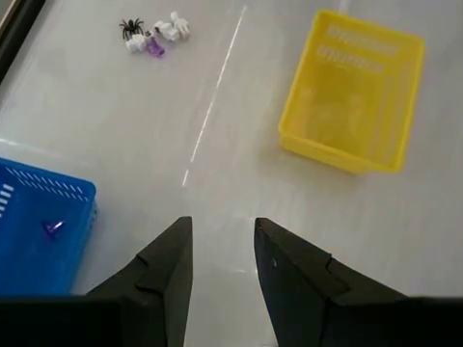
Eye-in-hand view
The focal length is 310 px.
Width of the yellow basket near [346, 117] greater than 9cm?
yes
